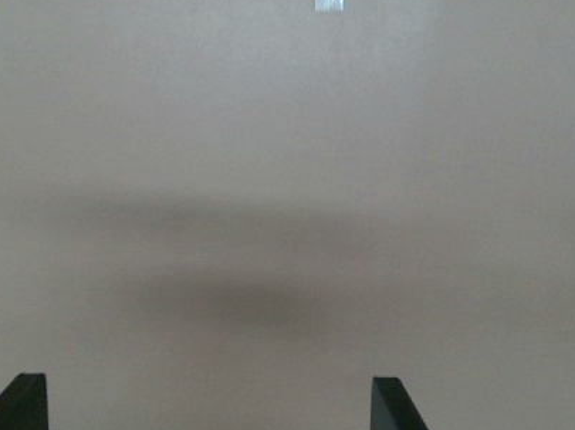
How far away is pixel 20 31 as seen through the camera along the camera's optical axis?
461 millimetres

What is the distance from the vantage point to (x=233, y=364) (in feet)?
1.762

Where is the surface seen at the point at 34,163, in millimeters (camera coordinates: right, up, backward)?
(-232, 47, -486)

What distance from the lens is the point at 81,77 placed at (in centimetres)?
47.2

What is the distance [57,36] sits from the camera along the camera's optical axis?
1.519ft

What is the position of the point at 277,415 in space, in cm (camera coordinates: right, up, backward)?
(-1.1, -19.5, -55.1)

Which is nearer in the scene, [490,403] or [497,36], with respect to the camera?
[497,36]

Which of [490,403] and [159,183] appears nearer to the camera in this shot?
[159,183]

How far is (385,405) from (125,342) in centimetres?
43.5

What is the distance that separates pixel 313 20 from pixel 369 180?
0.151 metres

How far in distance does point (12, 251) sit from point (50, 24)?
8.39 inches

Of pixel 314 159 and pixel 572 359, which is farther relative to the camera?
pixel 572 359

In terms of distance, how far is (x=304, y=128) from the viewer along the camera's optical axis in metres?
0.493

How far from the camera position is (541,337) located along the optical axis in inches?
21.54

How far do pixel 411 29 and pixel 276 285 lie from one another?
0.261 m

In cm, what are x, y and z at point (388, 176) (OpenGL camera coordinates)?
(9.1, 3.5, -50.7)

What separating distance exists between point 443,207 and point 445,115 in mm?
84

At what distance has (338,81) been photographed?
0.486 m

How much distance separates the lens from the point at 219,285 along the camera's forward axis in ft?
1.706

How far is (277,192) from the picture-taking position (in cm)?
50.4

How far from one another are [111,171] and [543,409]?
1.549ft
